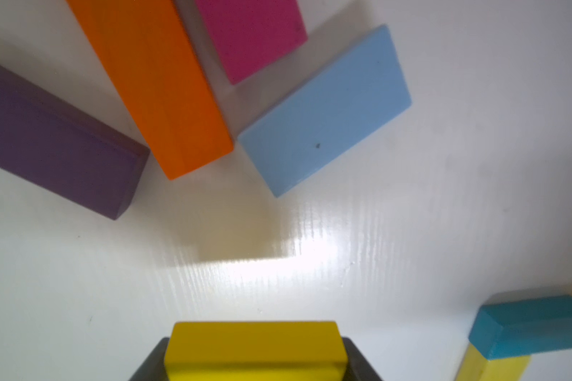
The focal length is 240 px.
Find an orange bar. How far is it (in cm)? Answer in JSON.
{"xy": [136, 31], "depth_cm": 7.3}
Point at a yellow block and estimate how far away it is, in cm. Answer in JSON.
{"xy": [265, 363], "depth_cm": 7.6}
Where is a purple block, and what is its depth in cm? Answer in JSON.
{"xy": [4, 119], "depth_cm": 8.1}
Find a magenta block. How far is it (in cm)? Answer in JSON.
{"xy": [255, 30], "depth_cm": 7.4}
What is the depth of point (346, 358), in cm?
8.1
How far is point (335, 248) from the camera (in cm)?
12.6
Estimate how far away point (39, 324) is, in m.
0.13
